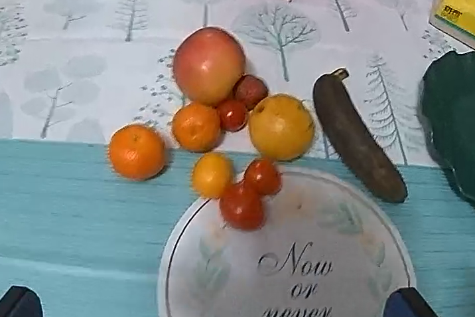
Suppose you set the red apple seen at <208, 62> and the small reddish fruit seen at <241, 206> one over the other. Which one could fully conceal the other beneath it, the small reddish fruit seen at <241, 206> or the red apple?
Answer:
the red apple
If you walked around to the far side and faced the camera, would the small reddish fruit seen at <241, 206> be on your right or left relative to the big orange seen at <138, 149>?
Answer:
left
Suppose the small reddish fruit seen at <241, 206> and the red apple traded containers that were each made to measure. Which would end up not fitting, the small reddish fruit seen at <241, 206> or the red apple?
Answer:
the red apple
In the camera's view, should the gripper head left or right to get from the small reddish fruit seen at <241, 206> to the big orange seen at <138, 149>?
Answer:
left
